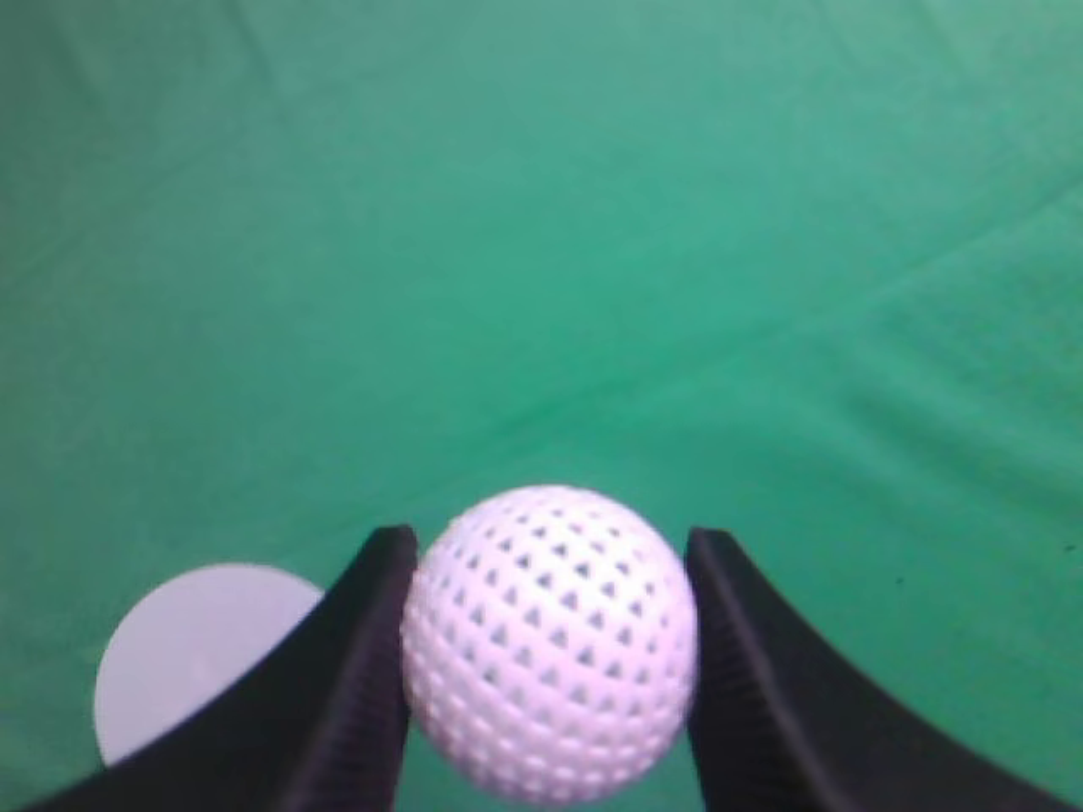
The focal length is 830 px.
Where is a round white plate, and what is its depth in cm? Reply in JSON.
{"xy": [192, 657], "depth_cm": 33.7}
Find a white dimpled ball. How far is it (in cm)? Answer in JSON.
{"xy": [552, 650], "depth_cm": 9.2}
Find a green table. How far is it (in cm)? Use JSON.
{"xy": [593, 254], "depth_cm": 30.9}
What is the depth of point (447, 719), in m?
0.095
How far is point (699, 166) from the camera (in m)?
0.301
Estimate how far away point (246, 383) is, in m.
0.341
